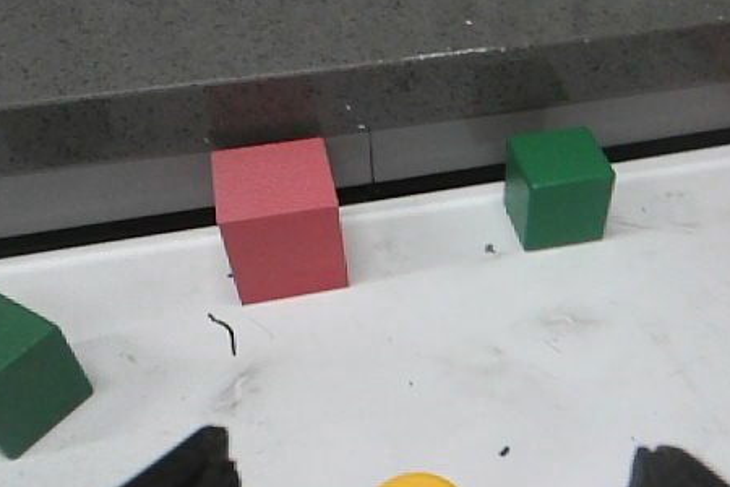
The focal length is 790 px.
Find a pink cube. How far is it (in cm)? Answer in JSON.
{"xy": [278, 219], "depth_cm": 39.5}
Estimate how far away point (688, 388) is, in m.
0.393
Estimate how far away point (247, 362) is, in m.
0.406
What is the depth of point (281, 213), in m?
0.393
